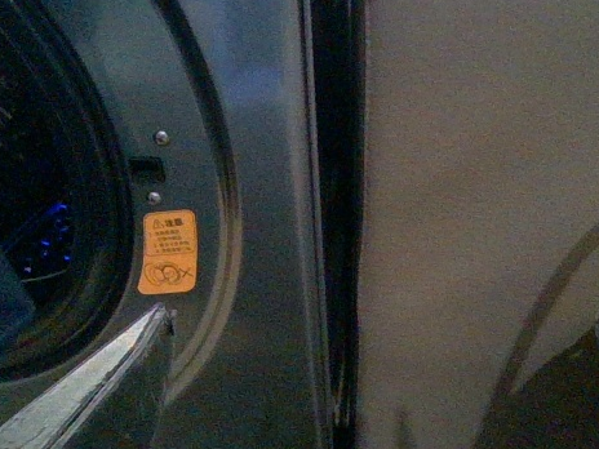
between the surface at (54, 438) and the flat grey panel at (524, 139) which is further from camera Answer: the flat grey panel at (524, 139)
Quick one: depth of the surface at (234, 44)? Answer: around 24 centimetres
Check whether the surface at (138, 284) lies at a greater depth than the surface at (351, 129). (yes/no) Answer: yes
